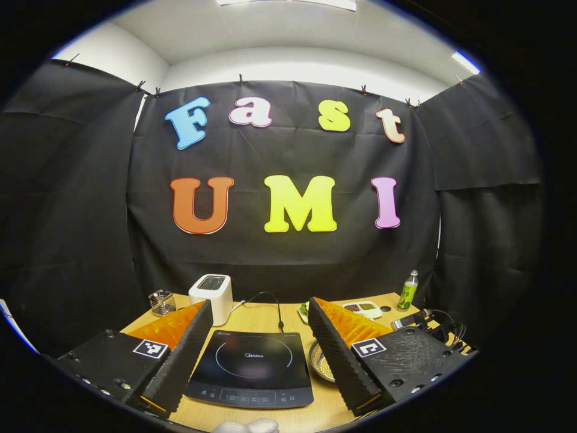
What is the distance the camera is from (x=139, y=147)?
0.750m

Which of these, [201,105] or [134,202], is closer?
[134,202]

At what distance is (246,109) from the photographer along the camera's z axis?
0.861 meters

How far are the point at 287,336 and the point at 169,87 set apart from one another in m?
1.666

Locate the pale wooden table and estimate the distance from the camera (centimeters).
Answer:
[265,319], 61.8 centimeters

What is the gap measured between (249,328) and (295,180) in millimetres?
728

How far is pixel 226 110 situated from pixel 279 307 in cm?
111.1

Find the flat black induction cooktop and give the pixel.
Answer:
[250, 367]

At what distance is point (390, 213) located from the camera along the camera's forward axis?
89.8cm

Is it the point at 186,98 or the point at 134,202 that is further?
the point at 186,98

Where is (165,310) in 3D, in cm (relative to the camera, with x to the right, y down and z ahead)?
(-42.5, 38.5, 50.1)

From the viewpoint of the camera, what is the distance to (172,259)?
75.1 centimetres

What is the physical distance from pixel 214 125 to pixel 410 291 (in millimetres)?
1234

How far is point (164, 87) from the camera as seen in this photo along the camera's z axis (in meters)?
0.828

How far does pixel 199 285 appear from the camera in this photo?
572 mm

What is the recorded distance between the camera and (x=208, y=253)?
789 mm

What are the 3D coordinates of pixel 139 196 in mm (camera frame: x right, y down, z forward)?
(-731, -119, 734)

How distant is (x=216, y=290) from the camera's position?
55.4cm

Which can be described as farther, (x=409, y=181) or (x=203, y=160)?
(x=409, y=181)
